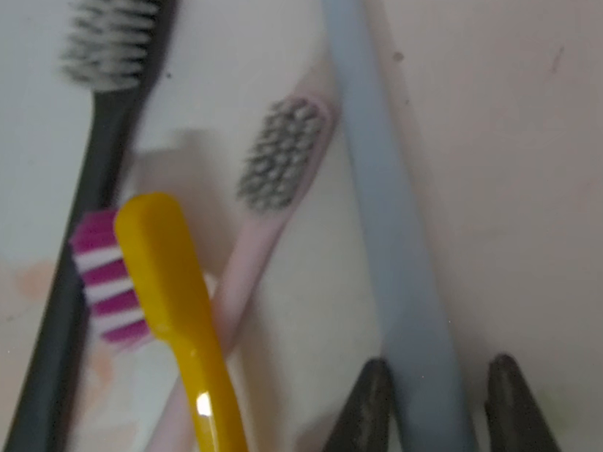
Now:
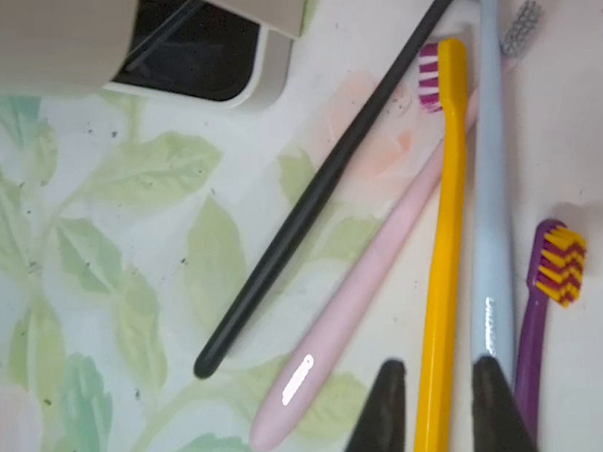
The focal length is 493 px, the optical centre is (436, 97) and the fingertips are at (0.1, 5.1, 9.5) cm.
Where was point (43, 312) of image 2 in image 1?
out of view
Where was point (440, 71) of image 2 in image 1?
[134, 270]
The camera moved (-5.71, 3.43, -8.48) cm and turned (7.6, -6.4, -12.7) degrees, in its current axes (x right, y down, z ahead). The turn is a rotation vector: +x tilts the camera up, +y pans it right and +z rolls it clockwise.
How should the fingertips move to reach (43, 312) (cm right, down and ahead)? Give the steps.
In image 1: out of view, so can't triangulate
Depth ≈ 20.7 cm
Right of the camera ≈ -16.5 cm
Down from the camera ≈ 8.4 cm
Offset = (right, down, depth) - fingertips = (-16.5, 8.4, 20.7) - (0.1, 5.1, 9.5) = (-16.6, 3.3, 11.2) cm
Between the fingers? no
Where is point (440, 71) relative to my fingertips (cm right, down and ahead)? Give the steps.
In image 1: (134, 270)
Lens distortion: small
Without the rotation = (134, 270) rotated by (-7.6, 6.4, 12.7) degrees = (157, 268)
Disparity in x = 157 - 440 = -283 px
Pixels from centre = 157 - 436 = -279 px
Depth = (focal length * move right - pixels from centre * move ahead) / disparity = (493 * (-5.71) - (-279) * (-8.48)) / (-283) = (-2815.03 - 2365.92) / (-283) = -5180.95 / (-283) = 18.3 cm
Right of the camera = (x - centre x) * depth / focal length = (440 - 436) * 18.3 / 493 = 0.1 cm
Down from the camera = (y - centre y) * depth / focal length = (71 - 97) * 18.3 / 493 = -1.0 cm
Offset = (right, down, depth) - fingertips = (0.1, -1.0, 18.3) - (0.1, 5.1, 9.5) = (0.0, -6.1, 8.8) cm
Between the fingers? no
